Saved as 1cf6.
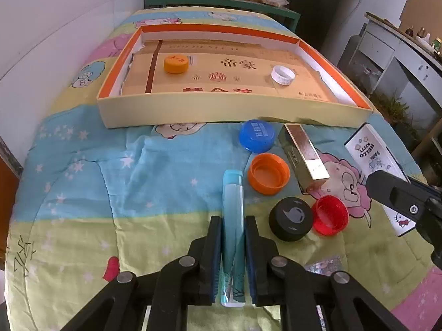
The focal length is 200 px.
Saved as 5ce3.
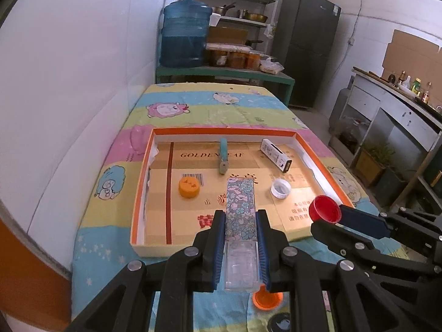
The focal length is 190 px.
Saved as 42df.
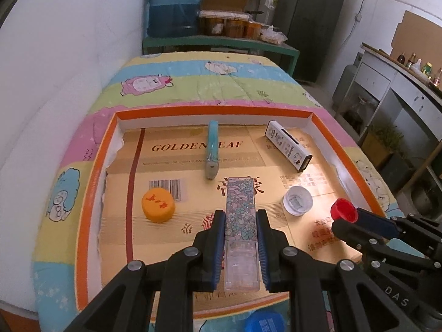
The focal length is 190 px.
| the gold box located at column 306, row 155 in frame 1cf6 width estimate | 2.4 cm |
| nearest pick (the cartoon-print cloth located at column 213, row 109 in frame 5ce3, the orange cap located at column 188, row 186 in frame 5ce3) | the orange cap |
